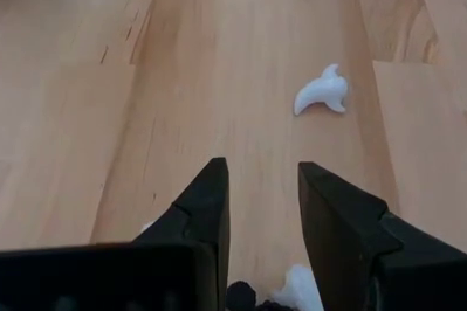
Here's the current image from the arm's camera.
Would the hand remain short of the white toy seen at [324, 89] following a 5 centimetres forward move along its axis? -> yep
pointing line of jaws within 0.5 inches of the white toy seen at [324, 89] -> nope
